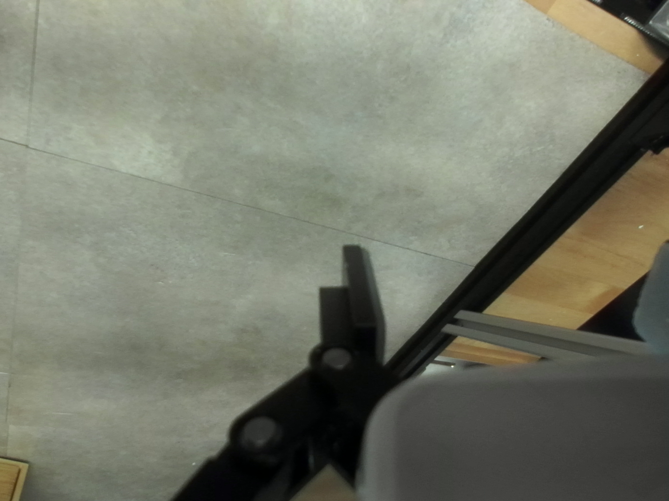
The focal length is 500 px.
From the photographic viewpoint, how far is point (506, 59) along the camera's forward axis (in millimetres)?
268

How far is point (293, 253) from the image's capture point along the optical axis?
347 mm

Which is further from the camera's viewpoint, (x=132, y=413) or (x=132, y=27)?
(x=132, y=413)

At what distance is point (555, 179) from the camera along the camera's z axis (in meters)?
0.332

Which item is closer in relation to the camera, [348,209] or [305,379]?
[305,379]

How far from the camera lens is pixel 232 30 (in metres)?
0.238

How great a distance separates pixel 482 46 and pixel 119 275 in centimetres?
26.7

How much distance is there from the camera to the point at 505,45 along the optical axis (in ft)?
0.861

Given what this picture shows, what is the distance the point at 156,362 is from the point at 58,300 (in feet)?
0.328

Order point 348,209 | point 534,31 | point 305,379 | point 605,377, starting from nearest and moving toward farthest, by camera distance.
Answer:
1. point 605,377
2. point 305,379
3. point 534,31
4. point 348,209

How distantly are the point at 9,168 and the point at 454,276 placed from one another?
0.987 ft

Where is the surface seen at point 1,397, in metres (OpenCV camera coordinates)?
(-0.285, 0.126, 0.422)

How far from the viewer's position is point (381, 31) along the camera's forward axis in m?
0.248

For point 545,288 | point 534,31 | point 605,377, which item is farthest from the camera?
point 545,288

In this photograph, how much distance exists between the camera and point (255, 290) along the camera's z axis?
0.369 metres

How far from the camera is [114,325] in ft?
1.233

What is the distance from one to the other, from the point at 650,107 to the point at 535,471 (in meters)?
0.288

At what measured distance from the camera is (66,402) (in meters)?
0.439

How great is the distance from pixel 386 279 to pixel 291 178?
0.392ft

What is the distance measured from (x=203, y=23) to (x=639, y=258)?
36.9 centimetres

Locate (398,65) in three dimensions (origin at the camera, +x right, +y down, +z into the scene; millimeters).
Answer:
(33, -96, 262)

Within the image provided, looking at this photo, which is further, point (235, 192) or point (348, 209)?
point (348, 209)

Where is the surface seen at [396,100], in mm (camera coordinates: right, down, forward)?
(34, -82, 276)
